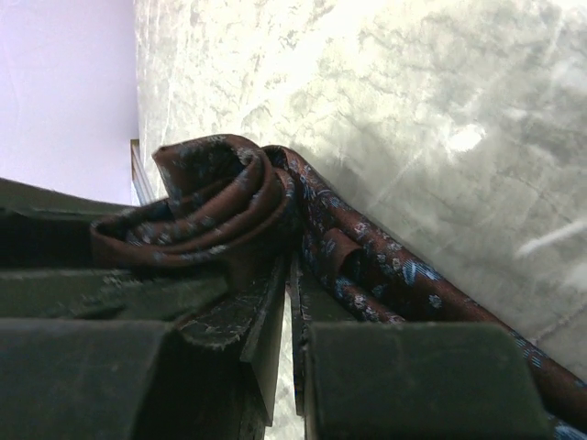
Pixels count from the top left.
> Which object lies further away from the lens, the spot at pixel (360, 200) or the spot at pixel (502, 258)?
the spot at pixel (360, 200)
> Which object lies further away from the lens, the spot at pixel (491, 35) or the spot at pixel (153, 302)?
the spot at pixel (153, 302)
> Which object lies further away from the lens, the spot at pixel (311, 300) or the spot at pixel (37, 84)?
the spot at pixel (37, 84)
